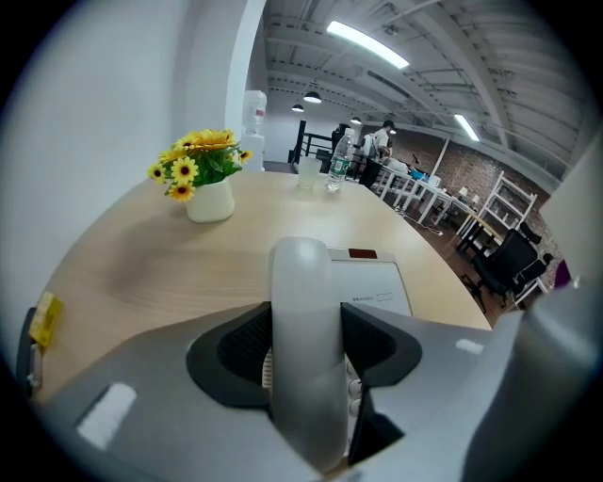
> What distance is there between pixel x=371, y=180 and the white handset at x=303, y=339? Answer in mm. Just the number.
3216
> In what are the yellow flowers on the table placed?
In a white vase
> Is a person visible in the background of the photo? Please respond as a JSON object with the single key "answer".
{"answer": "yes"}
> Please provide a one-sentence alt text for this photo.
A robotic gripper is positioned around a pale telephone handset on a wooden table in an open office.
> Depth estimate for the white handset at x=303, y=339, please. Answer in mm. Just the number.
74
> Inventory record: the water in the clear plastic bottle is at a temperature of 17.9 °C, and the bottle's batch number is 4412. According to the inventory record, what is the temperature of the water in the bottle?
17.9 °C
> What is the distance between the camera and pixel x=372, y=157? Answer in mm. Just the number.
2409
